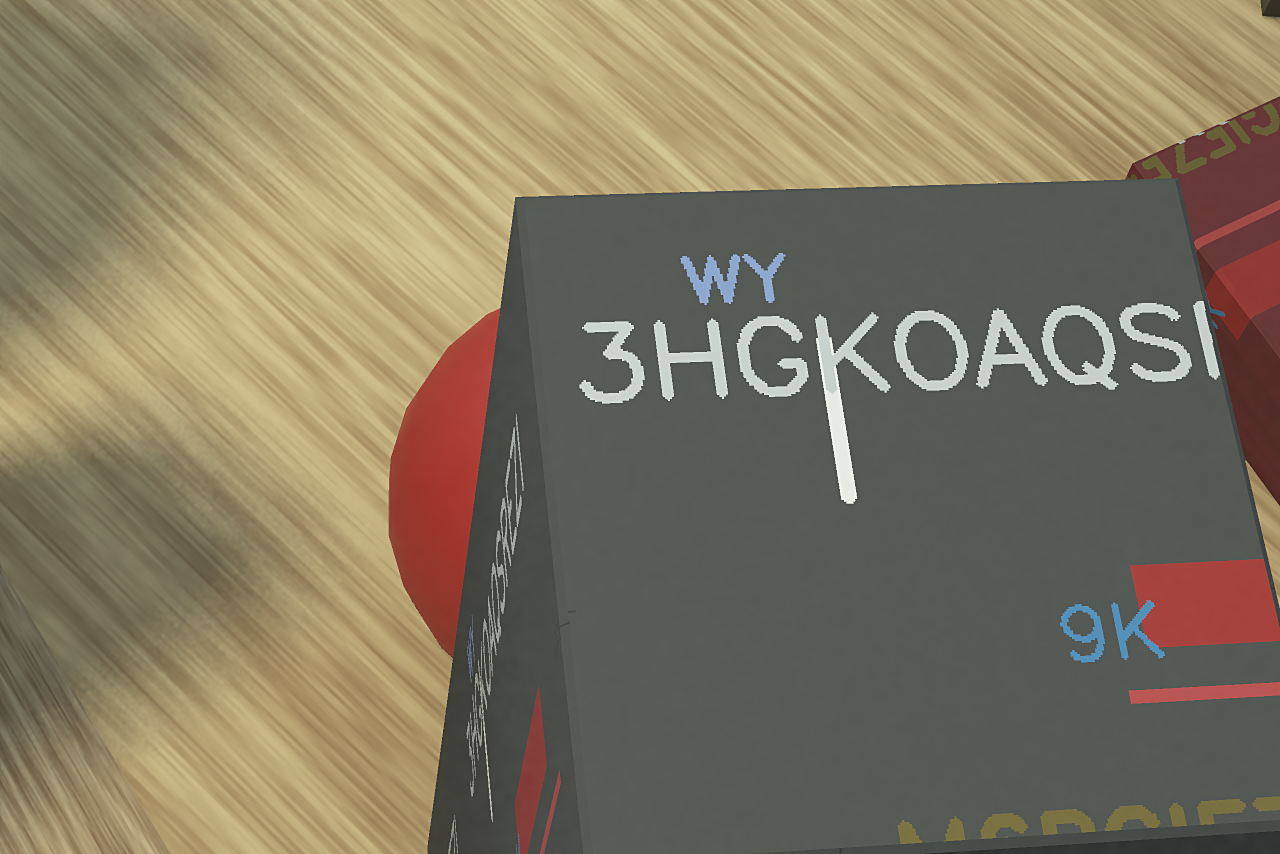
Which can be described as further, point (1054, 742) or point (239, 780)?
point (239, 780)

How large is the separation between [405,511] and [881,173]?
13.8 centimetres

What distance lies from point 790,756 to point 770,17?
0.30 metres

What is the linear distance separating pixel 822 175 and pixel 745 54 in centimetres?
3.0

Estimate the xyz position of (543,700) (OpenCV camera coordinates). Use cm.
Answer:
(-1.0, 2.7, 28.6)

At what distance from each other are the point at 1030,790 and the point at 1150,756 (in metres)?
0.01

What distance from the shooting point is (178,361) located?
49.7 cm

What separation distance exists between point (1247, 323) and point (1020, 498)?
0.22 metres

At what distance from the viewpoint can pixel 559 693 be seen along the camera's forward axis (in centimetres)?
27.2

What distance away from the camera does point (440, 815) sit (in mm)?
428

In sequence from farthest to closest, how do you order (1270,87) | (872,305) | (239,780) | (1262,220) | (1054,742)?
(1270,87), (1262,220), (239,780), (872,305), (1054,742)

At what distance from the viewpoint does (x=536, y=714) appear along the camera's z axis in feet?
0.96

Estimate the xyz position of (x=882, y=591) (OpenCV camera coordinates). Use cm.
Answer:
(2.3, 1.6, 27.5)

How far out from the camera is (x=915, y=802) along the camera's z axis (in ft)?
0.87

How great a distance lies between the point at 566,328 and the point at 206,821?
7.77 inches

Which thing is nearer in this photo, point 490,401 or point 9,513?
point 490,401

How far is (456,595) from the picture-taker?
1.422 ft

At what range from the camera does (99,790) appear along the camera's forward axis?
0.46 meters

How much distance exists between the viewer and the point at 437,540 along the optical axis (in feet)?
1.42

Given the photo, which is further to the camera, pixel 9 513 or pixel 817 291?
pixel 9 513

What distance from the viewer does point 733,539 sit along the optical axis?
276 millimetres

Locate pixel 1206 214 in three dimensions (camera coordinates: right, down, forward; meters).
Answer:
(0.099, -0.037, 0.500)

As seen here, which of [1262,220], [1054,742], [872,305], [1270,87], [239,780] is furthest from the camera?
[1270,87]
